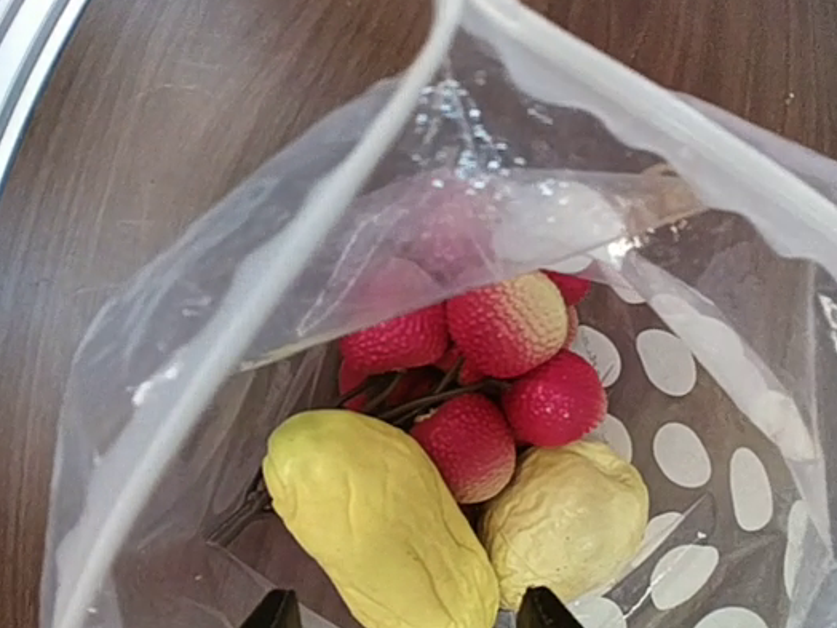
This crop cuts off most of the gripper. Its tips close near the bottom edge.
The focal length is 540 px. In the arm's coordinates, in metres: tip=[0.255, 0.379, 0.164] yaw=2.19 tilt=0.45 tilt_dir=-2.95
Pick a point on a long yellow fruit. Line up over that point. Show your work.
Long yellow fruit: pixel (380, 529)
Going straight down, the gripper lands at: (369, 518)
Offset right in the image ≈ 0.004 m
Offset up in the image ≈ -0.004 m
Image right, in the arm's axes = (cos(yaw), sin(yaw)) = (cos(2.19), sin(2.19)) = (-0.580, 0.814)
Image up, in the arm's axes = (-sin(yaw), cos(yaw)) = (-0.814, -0.580)
Move = offset right × image right + offset up × image up = 0.004 × (-0.580, 0.814) + (-0.004) × (-0.814, -0.580) = (0.001, 0.006) m
Target = tip + move = (0.255, 0.379) + (0.001, 0.006) = (0.256, 0.385) m
Length of the move = √(0.001² + 0.006²) = 0.006 m
Lined up before moving (within 0.02 m)? 0.006 < 0.02, so yes
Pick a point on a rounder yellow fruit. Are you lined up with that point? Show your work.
Rounder yellow fruit: pixel (569, 520)
Going straight down, the gripper lands at: (369, 518)
Offset right in the image ≈ 0.078 m
Offset up in the image ≈ -0.019 m
Image right, in the arm's axes = (cos(yaw), sin(yaw)) = (cos(2.19), sin(2.19)) = (-0.580, 0.814)
Image up, in the arm's axes = (-sin(yaw), cos(yaw)) = (-0.814, -0.580)
Move = offset right × image right + offset up × image up = 0.078 × (-0.580, 0.814) + (-0.019) × (-0.814, -0.580) = (-0.030, 0.075) m
Target = tip + move = (0.255, 0.379) + (-0.030, 0.075) = (0.225, 0.454) m
Length of the move = √((-0.030)² + 0.075²) = 0.081 m
Lined up (within 0.02 m)? 0.081 ≥ 0.02, so no
